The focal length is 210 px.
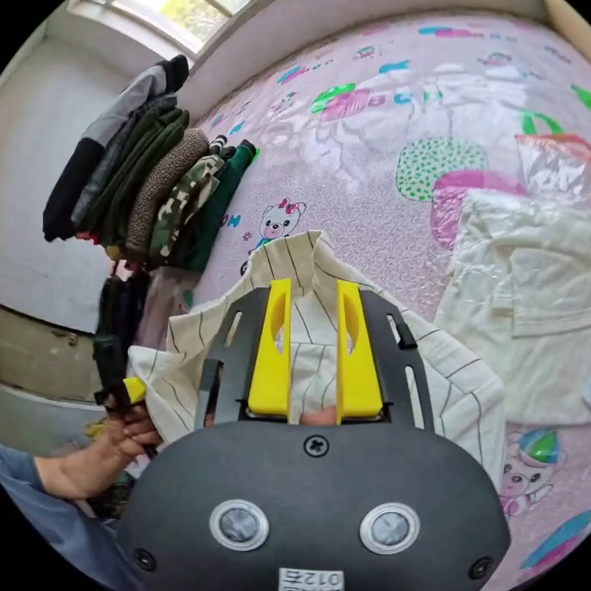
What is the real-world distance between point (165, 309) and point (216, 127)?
1170 millimetres

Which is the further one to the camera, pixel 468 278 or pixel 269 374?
pixel 468 278

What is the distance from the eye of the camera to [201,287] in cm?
52.1

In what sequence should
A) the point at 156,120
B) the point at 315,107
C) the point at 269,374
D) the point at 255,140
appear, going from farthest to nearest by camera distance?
the point at 255,140 → the point at 315,107 → the point at 156,120 → the point at 269,374

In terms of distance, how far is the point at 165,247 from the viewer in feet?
1.27

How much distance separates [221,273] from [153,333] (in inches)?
17.13

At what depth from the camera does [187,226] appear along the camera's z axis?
435 mm

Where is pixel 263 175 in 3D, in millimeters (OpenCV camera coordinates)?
(-86, -305, 492)

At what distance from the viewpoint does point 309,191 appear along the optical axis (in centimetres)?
37.9

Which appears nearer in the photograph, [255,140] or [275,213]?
[275,213]

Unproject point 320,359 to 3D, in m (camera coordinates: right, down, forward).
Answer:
(0.030, 0.079, 0.255)

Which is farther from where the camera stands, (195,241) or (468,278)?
(195,241)

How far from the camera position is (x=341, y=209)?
322mm

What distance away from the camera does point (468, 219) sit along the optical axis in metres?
0.19

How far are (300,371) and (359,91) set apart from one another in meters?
0.65

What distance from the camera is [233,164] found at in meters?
0.51

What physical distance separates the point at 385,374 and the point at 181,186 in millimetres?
511

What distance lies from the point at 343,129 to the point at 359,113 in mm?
61

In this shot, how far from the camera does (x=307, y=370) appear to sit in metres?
0.26

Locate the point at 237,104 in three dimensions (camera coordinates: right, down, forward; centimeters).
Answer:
(-40.9, -122.0, 100.3)

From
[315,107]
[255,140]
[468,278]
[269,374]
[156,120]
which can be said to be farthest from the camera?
[255,140]

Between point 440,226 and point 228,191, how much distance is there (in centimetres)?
51.9

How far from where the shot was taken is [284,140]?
1.601ft
